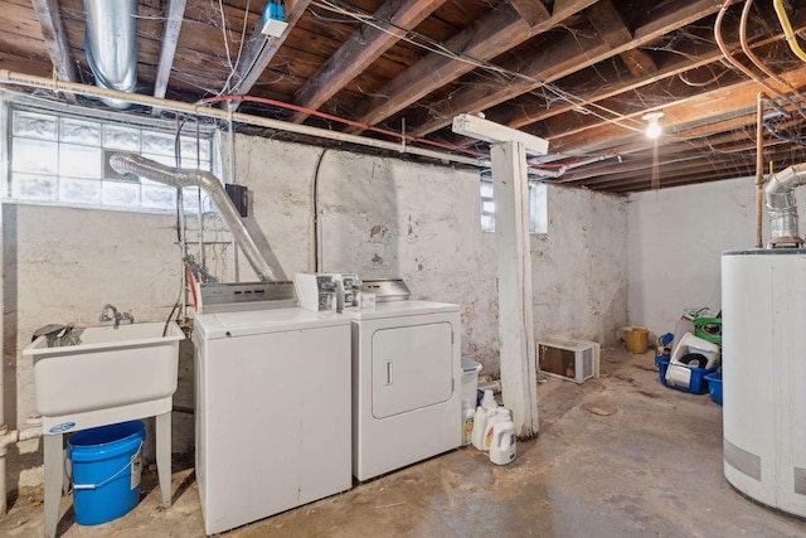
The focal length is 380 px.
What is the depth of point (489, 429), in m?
2.391
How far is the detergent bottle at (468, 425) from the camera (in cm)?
250.6
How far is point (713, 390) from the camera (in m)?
3.197
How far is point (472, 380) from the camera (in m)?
2.635
